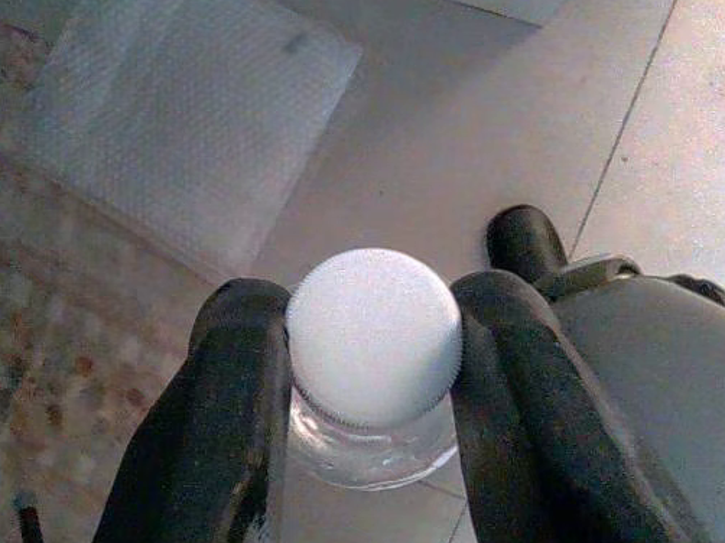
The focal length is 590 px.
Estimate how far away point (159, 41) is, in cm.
64.8
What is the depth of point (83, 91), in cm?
67.8
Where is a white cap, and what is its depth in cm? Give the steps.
Position in the image: (374, 327)
Opposite edges: (374, 249), (374, 426)
Apparent size = 426 - 249 = 177 px
True size ≈ 2.7 cm
Depth = focal length × true size / apparent size = 590 × 2.7 / 177 = 9.0 cm
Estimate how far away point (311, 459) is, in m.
0.107
